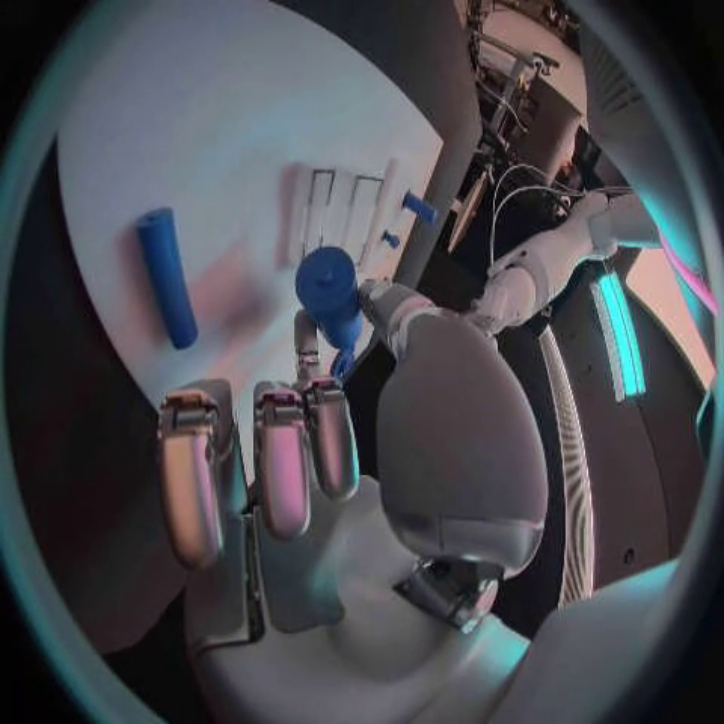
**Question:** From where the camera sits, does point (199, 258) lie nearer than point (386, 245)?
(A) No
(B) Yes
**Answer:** (B) Yes

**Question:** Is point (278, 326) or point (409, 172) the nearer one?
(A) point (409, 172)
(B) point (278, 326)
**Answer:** (B) point (278, 326)

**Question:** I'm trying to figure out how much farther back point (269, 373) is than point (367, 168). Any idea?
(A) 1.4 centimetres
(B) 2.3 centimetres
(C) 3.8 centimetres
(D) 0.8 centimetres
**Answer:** (C) 3.8 centimetres

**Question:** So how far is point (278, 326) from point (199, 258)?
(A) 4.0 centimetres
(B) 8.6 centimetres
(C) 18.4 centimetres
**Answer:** (B) 8.6 centimetres

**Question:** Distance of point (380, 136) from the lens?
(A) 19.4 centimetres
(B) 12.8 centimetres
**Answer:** (B) 12.8 centimetres

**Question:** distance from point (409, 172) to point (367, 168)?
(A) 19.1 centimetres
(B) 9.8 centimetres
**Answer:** (B) 9.8 centimetres

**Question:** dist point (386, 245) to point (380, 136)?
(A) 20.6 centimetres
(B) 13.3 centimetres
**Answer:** (B) 13.3 centimetres

